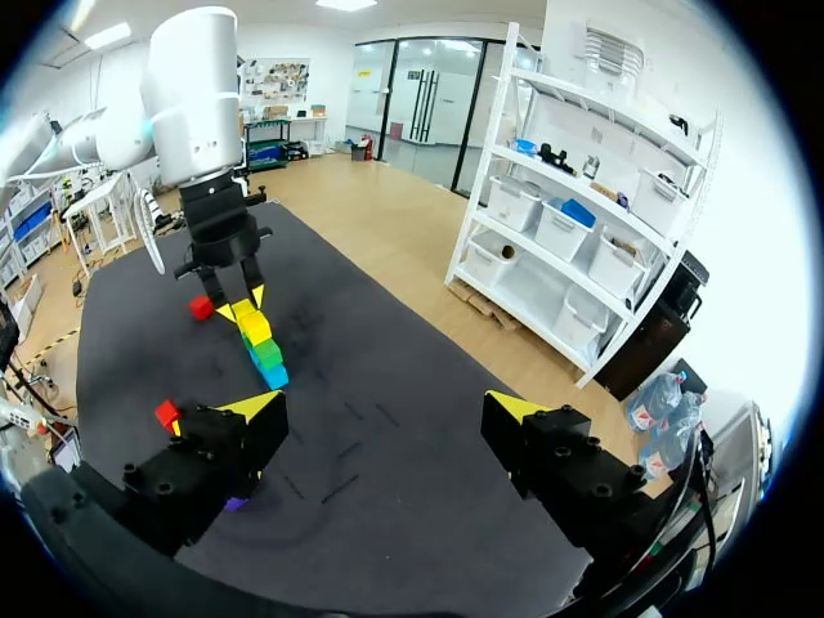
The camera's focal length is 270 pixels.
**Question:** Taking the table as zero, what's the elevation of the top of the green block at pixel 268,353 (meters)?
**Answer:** 0.061 m

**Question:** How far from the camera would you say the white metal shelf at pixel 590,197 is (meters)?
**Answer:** 0.965 m

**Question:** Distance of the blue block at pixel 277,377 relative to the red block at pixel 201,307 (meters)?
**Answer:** 0.211 m

